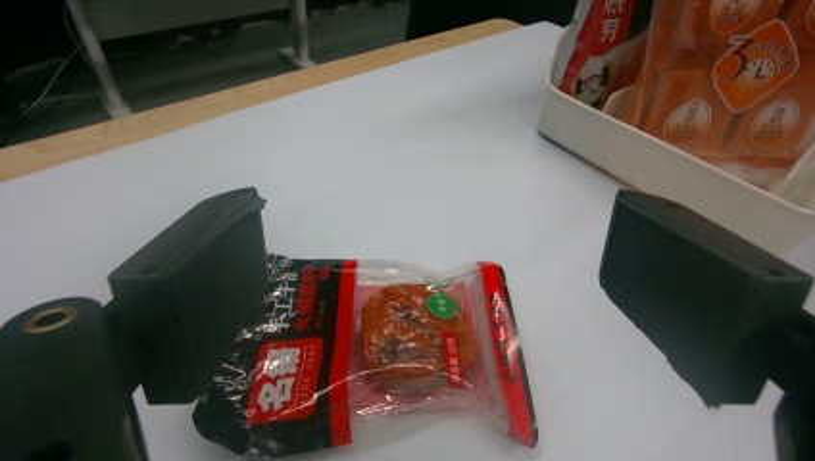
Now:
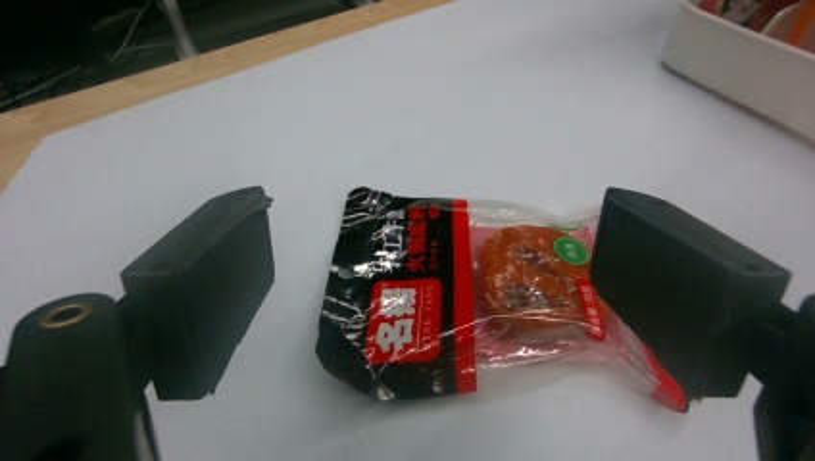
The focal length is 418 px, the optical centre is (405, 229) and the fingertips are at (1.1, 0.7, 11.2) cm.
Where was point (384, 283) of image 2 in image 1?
[271, 344]
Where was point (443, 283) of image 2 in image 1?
[325, 341]
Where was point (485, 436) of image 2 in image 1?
out of view
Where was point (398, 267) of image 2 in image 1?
[286, 328]
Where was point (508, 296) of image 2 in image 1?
[382, 351]
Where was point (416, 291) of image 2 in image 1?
[300, 350]
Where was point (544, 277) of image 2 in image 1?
[416, 331]
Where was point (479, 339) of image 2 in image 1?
[352, 393]
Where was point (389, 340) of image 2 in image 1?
[269, 400]
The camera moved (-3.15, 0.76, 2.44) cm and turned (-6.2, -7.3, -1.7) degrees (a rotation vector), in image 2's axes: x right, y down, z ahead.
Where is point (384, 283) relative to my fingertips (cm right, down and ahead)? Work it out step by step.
In image 1: (271, 344)
Lens distortion: small
With the camera's turn undone = (271, 344) rotated by (6.2, 7.3, 1.7) degrees = (328, 291)
Shift in x = 328 - 384 = -56 px
Pixels from centre = 328 - 405 = -77 px
Depth = (focal length · move right - pixels from centre · move ahead) / shift = (418 · (-3.15) - (-77) · 2.44) / (-56) = (-1316.7 - (-187.88)) / (-56) = -1128.82 / (-56) = 20.2 cm
Right of the camera = (x - centre x) · depth / focal length = (384 - 405) · 20.2 / 418 = -1.0 cm
Down from the camera = (y - centre y) · depth / focal length = (283 - 229) · 20.2 / 418 = 2.6 cm
Offset = (right, down, depth) - fingertips = (-1.0, 2.6, 20.2) - (1.1, 0.7, 11.2) = (-2.1, 1.9, 9.0) cm
Would closing now pinch that exact spot? no
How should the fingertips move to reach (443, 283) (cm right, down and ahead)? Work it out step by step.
In image 1: (325, 341)
Lens distortion: small
With the camera's turn undone = (325, 341) rotated by (6.2, 7.3, 1.7) degrees = (378, 291)
Shift in x = 378 - 443 = -65 px
Pixels from centre = 378 - 405 = -27 px
Depth = (focal length · move right - pixels from centre · move ahead) / shift = (418 · (-3.15) - (-27) · 2.44) / (-65) = (-1316.7 - (-65.88)) / (-65) = -1250.82 / (-65) = 19.2 cm
Right of the camera = (x - centre x) · depth / focal length = (443 - 405) · 19.2 / 418 = 1.7 cm
Down from the camera = (y - centre y) · depth / focal length = (283 - 229) · 19.2 / 418 = 2.5 cm
Offset = (right, down, depth) - fingertips = (1.7, 2.5, 19.2) - (1.1, 0.7, 11.2) = (0.6, 1.8, 8.0) cm
Would closing now pinch that exact spot? no
